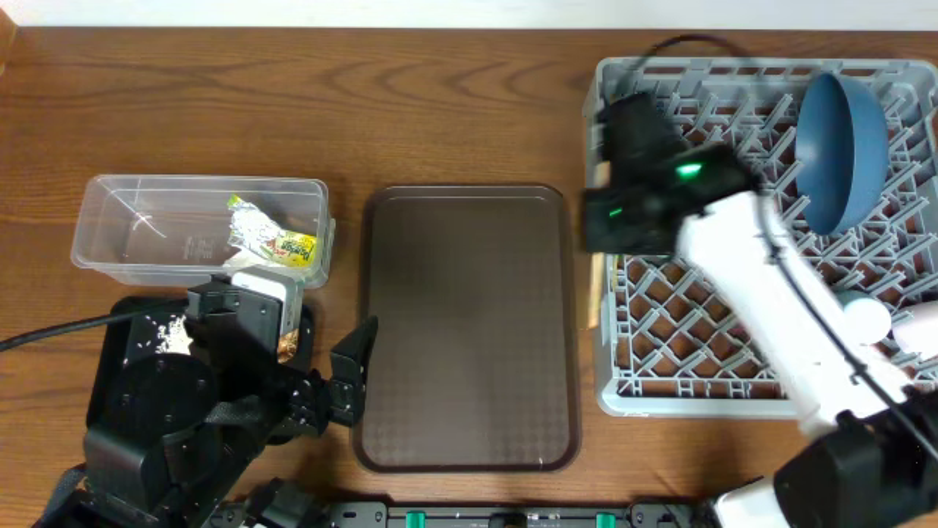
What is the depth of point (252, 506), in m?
0.682
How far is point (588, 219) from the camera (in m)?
0.698
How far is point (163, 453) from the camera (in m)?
0.355
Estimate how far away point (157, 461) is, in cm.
35.2
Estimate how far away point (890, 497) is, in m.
0.448
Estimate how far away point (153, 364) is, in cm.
37.7
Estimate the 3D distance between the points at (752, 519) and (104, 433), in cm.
54.3
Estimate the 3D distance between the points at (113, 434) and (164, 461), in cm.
3.1
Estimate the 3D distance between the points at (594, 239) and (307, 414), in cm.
35.1
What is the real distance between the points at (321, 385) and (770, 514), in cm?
39.6
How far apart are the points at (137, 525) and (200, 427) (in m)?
0.085
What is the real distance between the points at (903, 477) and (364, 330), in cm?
39.1
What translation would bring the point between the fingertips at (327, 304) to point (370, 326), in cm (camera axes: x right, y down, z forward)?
4.1, 1.5, -3.7
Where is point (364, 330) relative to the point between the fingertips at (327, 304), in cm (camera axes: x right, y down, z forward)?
3.8, 1.8, -4.6
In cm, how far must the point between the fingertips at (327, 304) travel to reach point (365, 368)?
7.0
